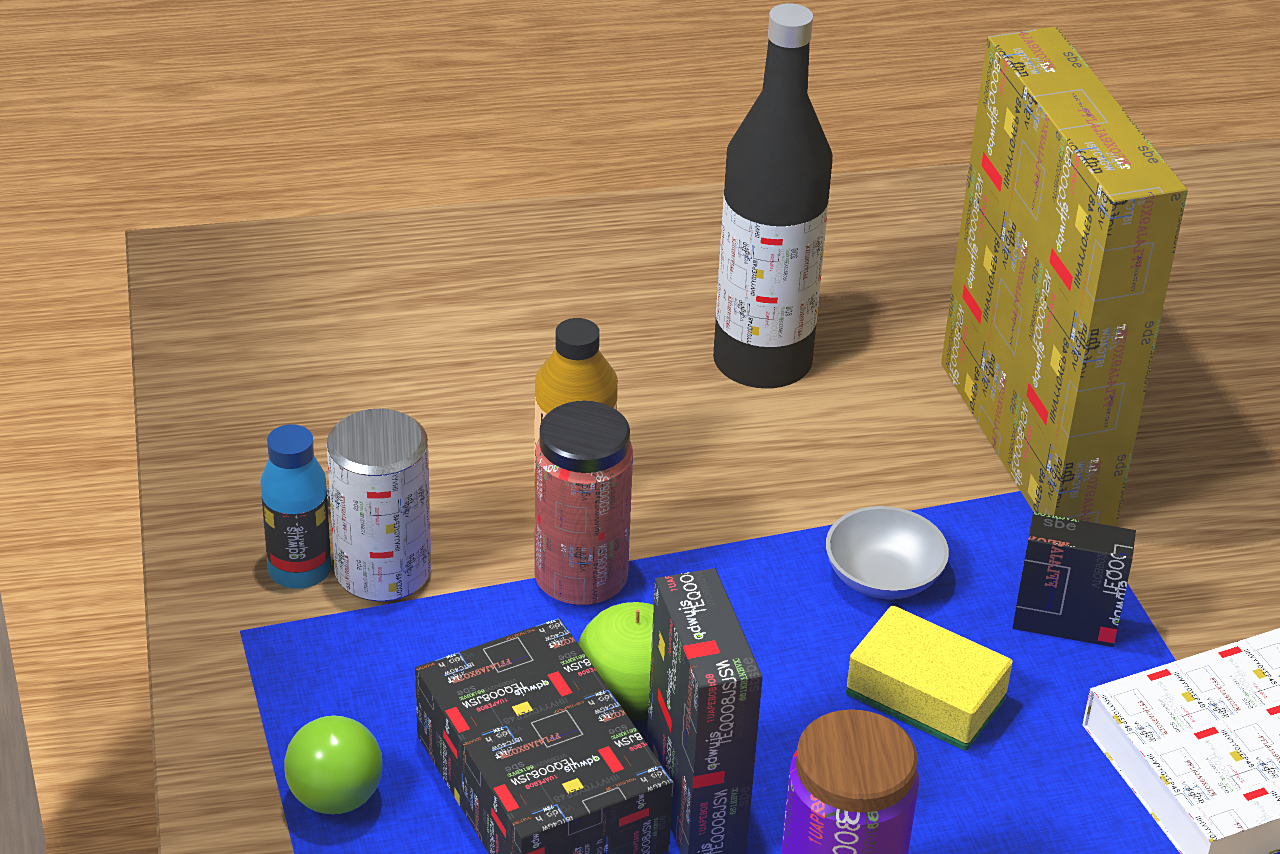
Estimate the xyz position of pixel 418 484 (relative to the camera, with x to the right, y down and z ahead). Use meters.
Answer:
(-0.145, 0.038, 1.664)

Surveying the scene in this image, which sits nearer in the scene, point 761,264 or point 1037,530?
point 1037,530

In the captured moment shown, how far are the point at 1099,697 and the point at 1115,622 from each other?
8.4 cm

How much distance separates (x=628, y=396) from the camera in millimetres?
1894

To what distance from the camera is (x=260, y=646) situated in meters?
1.683

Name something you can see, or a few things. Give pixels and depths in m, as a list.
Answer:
- jar (851, 787): 1.408 m

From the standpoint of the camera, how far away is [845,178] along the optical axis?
2.119 meters

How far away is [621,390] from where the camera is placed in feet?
6.230

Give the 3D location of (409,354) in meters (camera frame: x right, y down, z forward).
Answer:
(-0.175, -0.055, 1.923)

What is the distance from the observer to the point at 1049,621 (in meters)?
1.706

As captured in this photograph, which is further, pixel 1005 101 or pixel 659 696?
pixel 1005 101

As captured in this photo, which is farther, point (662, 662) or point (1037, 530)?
point (1037, 530)

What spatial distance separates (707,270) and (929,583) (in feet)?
1.327

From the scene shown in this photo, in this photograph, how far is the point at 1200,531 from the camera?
1801 millimetres

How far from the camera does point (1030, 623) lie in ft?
5.613

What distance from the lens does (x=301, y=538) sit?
169.8 cm

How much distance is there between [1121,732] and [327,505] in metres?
0.543

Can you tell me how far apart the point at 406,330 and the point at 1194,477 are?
0.601 metres
